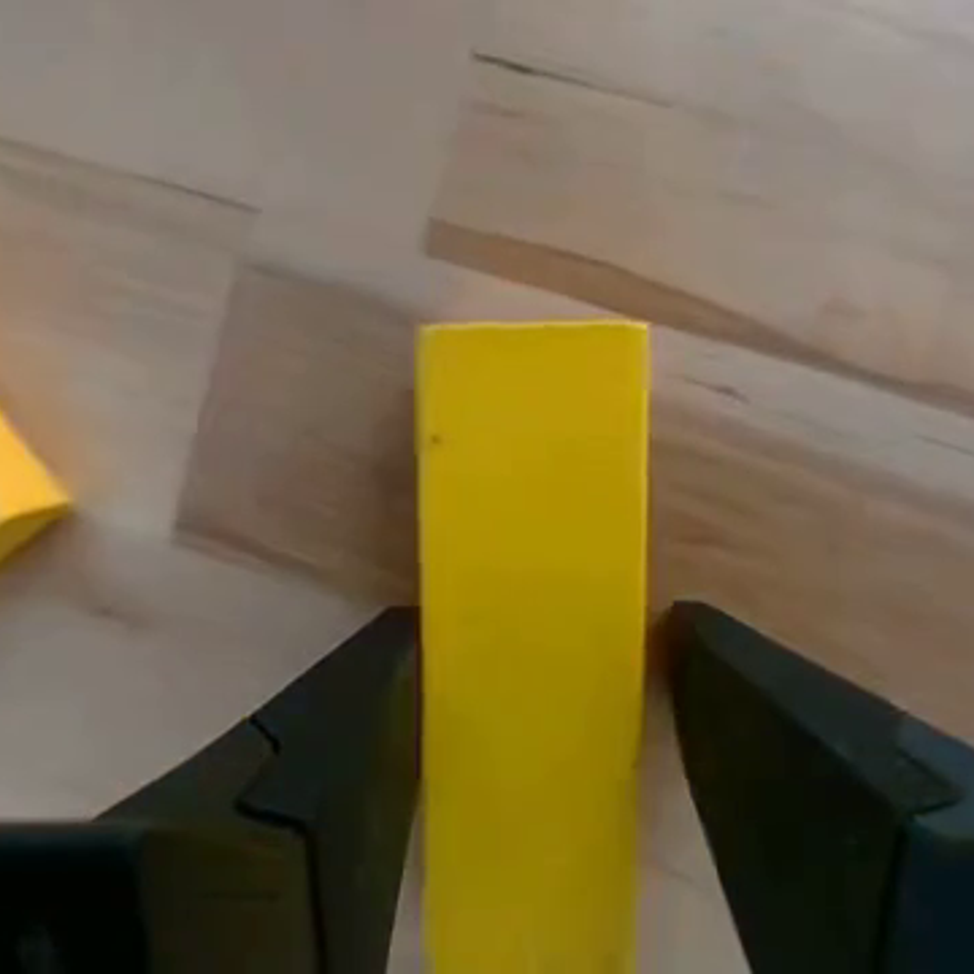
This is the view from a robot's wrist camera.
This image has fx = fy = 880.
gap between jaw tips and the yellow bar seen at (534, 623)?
0.015 metres

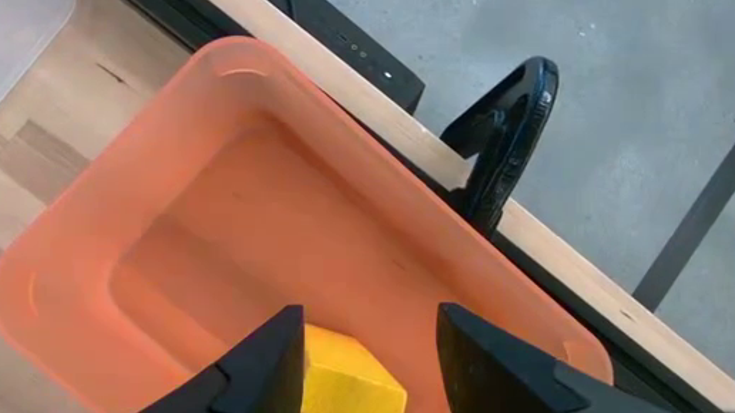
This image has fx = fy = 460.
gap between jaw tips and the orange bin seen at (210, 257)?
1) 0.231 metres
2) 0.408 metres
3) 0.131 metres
3)

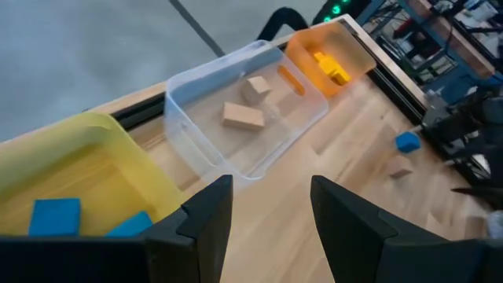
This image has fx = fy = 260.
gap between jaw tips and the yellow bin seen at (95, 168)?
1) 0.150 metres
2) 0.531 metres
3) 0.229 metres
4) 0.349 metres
3)

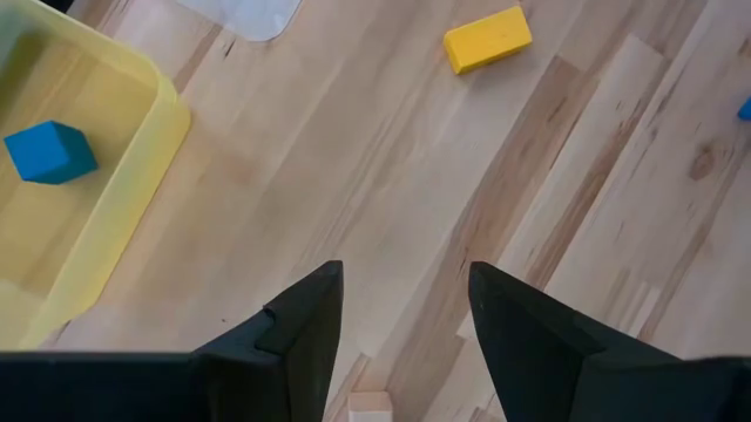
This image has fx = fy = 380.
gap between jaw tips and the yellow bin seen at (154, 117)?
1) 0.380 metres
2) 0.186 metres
2)

